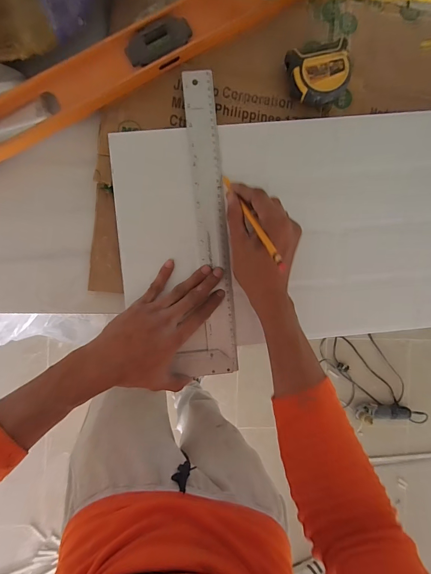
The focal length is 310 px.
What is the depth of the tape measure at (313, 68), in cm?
41.6
